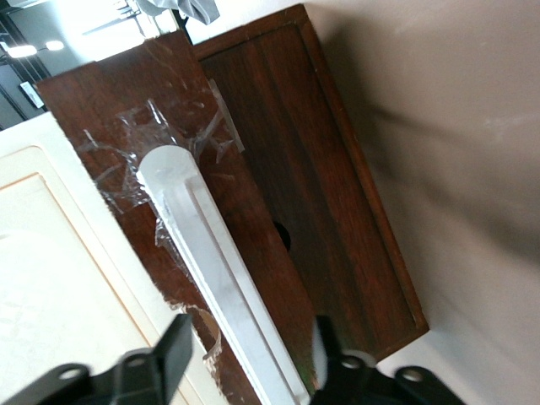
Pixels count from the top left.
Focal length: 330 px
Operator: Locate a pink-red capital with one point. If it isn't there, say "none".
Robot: none
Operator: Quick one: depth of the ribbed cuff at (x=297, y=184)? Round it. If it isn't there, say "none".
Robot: none
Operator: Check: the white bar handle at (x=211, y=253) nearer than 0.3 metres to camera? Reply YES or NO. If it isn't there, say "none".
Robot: YES
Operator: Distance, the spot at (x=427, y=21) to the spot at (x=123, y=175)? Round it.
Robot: About 0.20 metres
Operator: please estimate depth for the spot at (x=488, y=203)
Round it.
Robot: About 0.20 metres
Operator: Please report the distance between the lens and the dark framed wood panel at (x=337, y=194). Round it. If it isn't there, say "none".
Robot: About 0.33 metres
